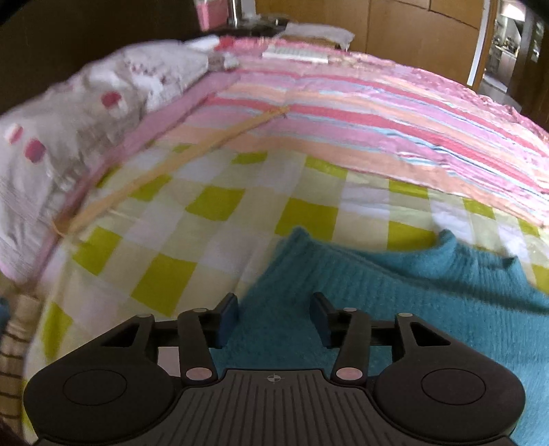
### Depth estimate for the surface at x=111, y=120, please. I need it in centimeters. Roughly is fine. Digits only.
32

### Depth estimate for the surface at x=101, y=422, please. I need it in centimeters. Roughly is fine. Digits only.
3

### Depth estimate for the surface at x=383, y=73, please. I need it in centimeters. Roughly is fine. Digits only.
58

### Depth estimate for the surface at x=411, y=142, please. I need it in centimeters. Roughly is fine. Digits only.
36

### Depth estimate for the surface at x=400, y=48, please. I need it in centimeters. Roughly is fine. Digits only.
129

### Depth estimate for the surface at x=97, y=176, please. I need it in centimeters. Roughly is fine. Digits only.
31

